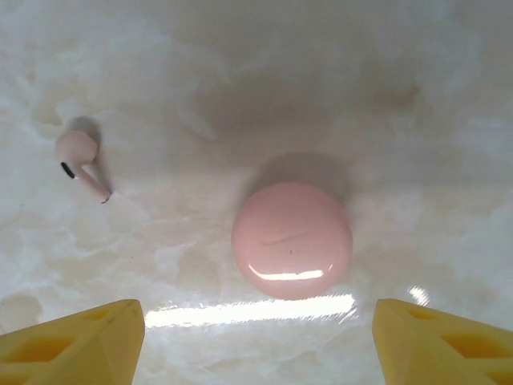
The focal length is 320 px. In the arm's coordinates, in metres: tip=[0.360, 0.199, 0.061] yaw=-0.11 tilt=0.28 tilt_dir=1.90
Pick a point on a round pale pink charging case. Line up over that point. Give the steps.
Round pale pink charging case: at (291, 233)
Going straight down, the gripper lands at: (268, 269)
Gap right in the image ≈ 0.008 m
Gap up in the image ≈ 0.015 m
Image right, in the arm's axes = (cos(yaw), sin(yaw)) = (cos(-0.11), sin(-0.11)) = (0.994, -0.110)
Image up, in the arm's axes = (-sin(yaw), cos(yaw)) = (0.110, 0.994)
Move = gap right * image right + gap up * image up = 0.008 * (0.994, -0.110) + 0.015 * (0.110, 0.994) = (0.010, 0.014) m
New position = tip + move = (0.360, 0.199) + (0.010, 0.014) = (0.370, 0.213) m
Distance to move = sqrt(0.010^2 + 0.014^2) = 0.017 m
Lined up before moving (within 0.02 m)? 0.017 < 0.02, so yes
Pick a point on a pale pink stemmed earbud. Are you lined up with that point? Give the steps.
Pale pink stemmed earbud: at (75, 147)
Going straight down, the gripper lands at: (268, 269)
Gap right in the image ≈ -0.084 m
Gap up in the image ≈ 0.047 m
Image right, in the arm's axes = (cos(yaw), sin(yaw)) = (cos(-0.11), sin(-0.11)) = (0.994, -0.110)
Image up, in the arm's axes = (-sin(yaw), cos(yaw)) = (0.110, 0.994)
Move = gap right * image right + gap up * image up = -0.084 * (0.994, -0.110) + 0.047 * (0.110, 0.994) = (-0.078, 0.056) m
New position = tip + move = (0.360, 0.199) + (-0.078, 0.056) = (0.282, 0.255) m
Distance to move = sqrt((-0.078)^2 + 0.056^2) = 0.096 m
Lined up (within 0.02 m)? 0.096 >= 0.02, so no
